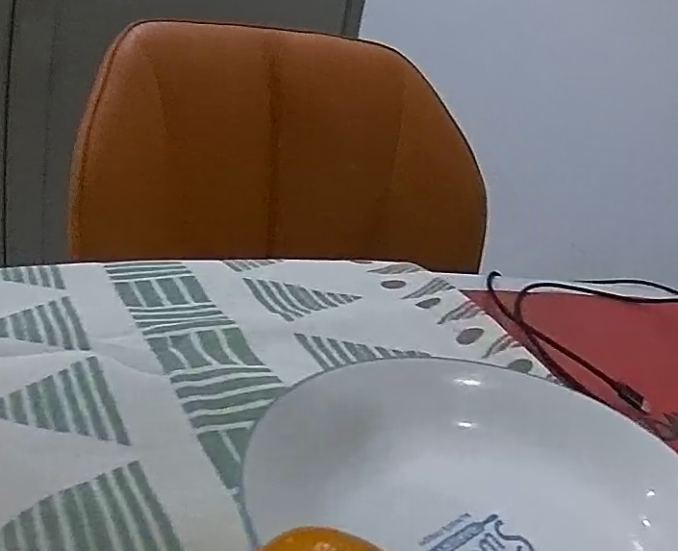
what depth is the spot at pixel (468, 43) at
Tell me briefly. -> 53.1 in.
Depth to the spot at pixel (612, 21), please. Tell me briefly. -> I'd estimate 39.8 in.
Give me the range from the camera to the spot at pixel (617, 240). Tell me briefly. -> It's 40.5 in away.
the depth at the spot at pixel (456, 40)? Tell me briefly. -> Roughly 54.7 in.
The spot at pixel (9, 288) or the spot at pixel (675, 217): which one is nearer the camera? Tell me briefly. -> The spot at pixel (9, 288) is closest.
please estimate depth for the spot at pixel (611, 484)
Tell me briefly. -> 11.8 in from the camera.
